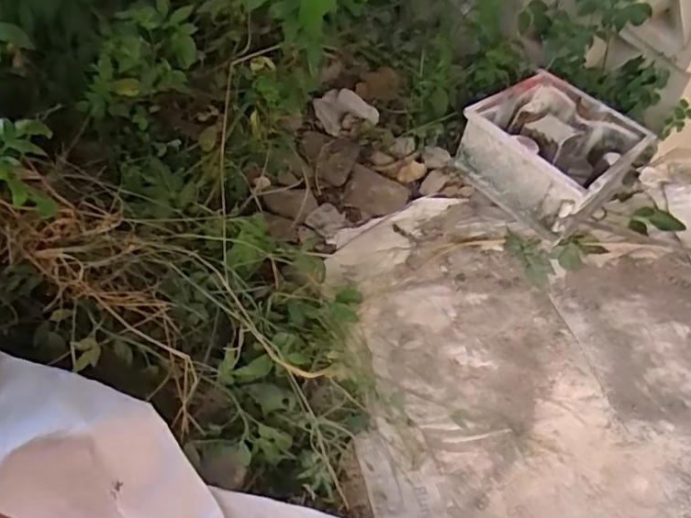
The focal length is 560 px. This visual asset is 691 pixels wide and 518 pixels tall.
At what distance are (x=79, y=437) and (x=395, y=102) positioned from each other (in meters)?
0.810

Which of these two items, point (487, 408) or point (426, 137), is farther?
point (426, 137)

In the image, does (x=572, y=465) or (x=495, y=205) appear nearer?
(x=572, y=465)

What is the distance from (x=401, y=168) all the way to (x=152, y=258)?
446mm

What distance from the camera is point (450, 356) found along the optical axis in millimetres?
719

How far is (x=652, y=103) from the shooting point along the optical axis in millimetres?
951

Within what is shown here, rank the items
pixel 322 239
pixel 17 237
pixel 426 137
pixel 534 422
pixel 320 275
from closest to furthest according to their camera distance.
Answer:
pixel 17 237, pixel 534 422, pixel 320 275, pixel 322 239, pixel 426 137

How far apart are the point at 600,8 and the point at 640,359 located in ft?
2.201

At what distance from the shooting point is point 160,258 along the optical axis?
63.3 centimetres

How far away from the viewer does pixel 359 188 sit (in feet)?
2.898

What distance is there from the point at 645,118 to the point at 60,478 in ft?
3.319

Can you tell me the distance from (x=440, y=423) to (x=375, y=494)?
118 millimetres

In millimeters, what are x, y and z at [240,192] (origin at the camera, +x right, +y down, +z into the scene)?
(-141, -90, 751)

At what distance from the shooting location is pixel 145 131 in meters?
0.713

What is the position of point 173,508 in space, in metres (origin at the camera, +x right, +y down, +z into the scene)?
(-0.147, 0.215, 0.484)

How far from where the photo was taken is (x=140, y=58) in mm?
644

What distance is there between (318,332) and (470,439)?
0.713 feet

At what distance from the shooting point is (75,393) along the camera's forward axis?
0.506 meters

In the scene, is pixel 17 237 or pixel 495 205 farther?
pixel 495 205

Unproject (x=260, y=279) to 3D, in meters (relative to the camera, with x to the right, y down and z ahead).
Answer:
(-0.106, 0.025, 0.692)

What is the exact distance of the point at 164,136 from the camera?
0.743 metres

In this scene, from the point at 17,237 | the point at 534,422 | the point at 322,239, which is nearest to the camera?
the point at 17,237

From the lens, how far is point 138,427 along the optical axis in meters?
0.488
